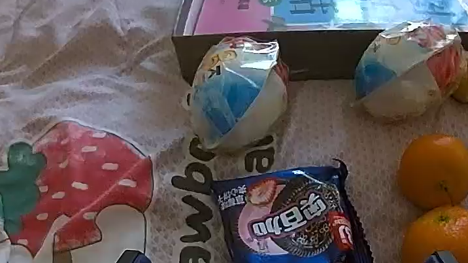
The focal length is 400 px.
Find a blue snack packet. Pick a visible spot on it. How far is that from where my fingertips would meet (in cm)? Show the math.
Where the fingertips would meet: at (290, 252), depth ~ 13.1 cm
Blue snack packet: at (291, 225), depth ~ 17.6 cm
Ahead = object depth - fingertip depth = 17.6 - 13.1 = 4.5 cm
Right of the fingertips ~ 0.1 cm
Down from the fingertips ~ 0.0 cm
Total distance = sqrt(ahead**2 + right**2 + down**2) = sqrt(4.5**2 + 0.1**2 + 0.0**2) = 4.5 cm
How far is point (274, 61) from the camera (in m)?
0.202
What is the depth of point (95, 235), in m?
0.178
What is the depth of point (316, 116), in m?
0.235
